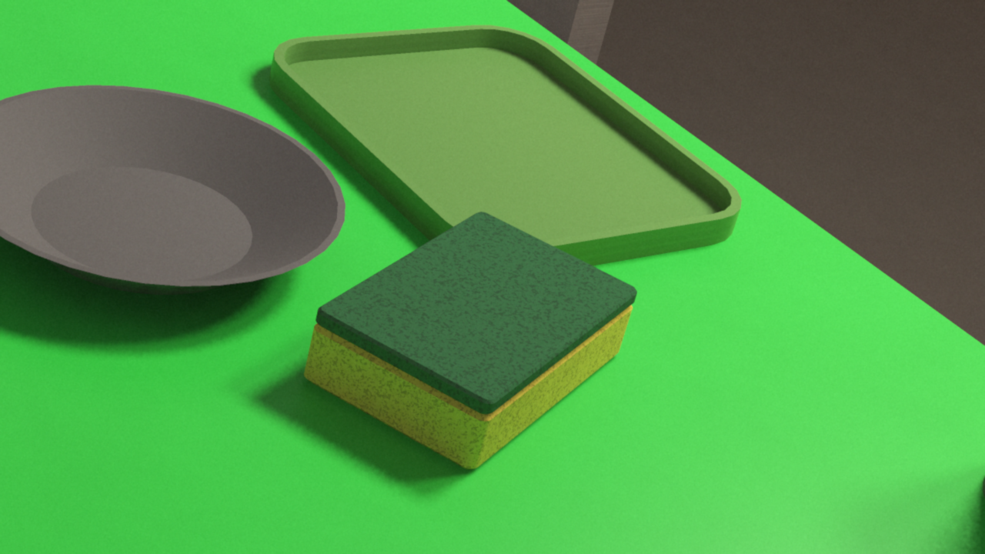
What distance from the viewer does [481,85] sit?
34.64 inches

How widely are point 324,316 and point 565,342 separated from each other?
0.085 m

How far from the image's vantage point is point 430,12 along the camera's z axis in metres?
0.949

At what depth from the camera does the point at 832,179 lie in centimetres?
237.6

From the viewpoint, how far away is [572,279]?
68.7 centimetres

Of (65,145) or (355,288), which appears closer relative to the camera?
(355,288)

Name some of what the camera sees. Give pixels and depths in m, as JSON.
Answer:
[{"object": "plate", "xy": [159, 189], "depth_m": 0.727}]

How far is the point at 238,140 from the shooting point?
74.8cm

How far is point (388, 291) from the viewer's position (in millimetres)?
651

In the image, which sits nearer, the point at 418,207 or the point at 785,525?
the point at 785,525

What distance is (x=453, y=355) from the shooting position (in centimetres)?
62.5

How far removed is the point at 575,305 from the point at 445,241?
56mm

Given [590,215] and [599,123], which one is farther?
[599,123]

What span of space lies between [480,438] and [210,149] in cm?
20.1

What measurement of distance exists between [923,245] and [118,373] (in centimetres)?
177.4

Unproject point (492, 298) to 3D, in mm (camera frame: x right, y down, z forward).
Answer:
(0, 8, 663)

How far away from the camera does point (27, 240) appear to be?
2.159 feet

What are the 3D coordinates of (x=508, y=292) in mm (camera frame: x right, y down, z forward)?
(6, 5, 669)
